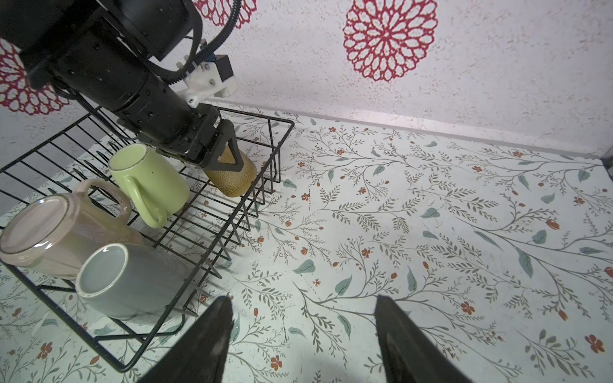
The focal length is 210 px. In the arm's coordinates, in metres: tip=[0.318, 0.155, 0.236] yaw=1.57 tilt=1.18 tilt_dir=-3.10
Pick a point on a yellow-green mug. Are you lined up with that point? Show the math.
Yellow-green mug: at (145, 176)
Spot straight below the gripper: (324, 355)
Gap right in the picture ≈ -0.247 m
Gap up in the picture ≈ 0.199 m
Picture right, in the arm's axes = (cos(yaw), sin(yaw)) = (cos(1.57), sin(1.57)) = (0.001, 1.000)
Picture up, in the arm's axes = (-sin(yaw), cos(yaw)) = (-1.000, 0.001)
Move = gap right × picture right + gap up × picture up = -0.247 × (0.001, 1.000) + 0.199 × (-1.000, 0.001) = (-0.199, -0.247) m
Target = tip + move = (0.318, 0.155) + (-0.199, -0.247) = (0.119, -0.092) m
Distance to move = √((-0.199)² + (-0.247)²) = 0.317 m
Lined up (within 0.02 m)? 0.317 ≥ 0.02, so no
